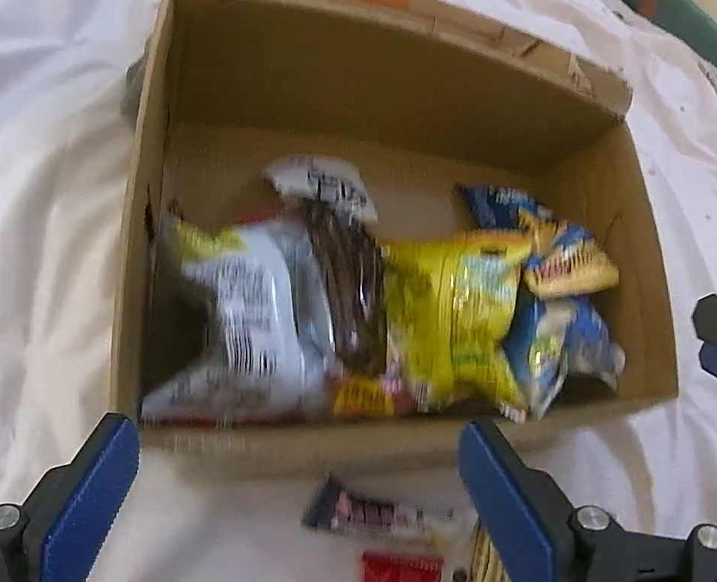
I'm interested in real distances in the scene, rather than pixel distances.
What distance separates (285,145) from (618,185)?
21.4 cm

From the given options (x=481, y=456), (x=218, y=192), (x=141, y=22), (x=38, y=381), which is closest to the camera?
(x=481, y=456)

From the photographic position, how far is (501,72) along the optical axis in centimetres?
22.3

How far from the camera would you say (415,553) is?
0.207m

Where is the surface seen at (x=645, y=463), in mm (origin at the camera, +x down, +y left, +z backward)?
(121, -212, -273)

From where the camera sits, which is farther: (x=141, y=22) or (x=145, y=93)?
(x=141, y=22)

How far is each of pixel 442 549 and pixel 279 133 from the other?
25.2cm

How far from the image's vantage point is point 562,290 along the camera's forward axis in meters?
0.233

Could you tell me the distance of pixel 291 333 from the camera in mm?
186

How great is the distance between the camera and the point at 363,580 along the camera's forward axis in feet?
0.639

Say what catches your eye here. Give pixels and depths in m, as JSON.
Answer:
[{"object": "dark wrapper", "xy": [369, 512], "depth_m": 0.210}, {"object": "cardboard box", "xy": [219, 448], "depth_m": 0.125}]

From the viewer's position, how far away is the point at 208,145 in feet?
0.811

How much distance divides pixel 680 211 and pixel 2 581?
0.569 metres

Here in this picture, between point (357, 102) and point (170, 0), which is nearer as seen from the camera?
point (170, 0)

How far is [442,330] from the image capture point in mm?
218

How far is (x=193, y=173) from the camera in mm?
240

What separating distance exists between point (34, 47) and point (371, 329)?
32.8 cm

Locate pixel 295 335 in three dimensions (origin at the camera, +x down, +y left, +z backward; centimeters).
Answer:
(1.8, 2.5, -18.7)
